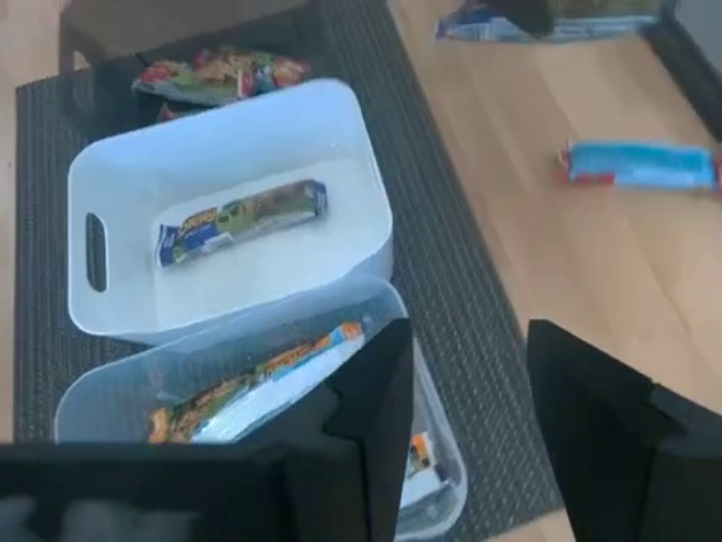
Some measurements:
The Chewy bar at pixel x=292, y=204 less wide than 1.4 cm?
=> no
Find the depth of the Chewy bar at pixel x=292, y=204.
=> ~0.361 m
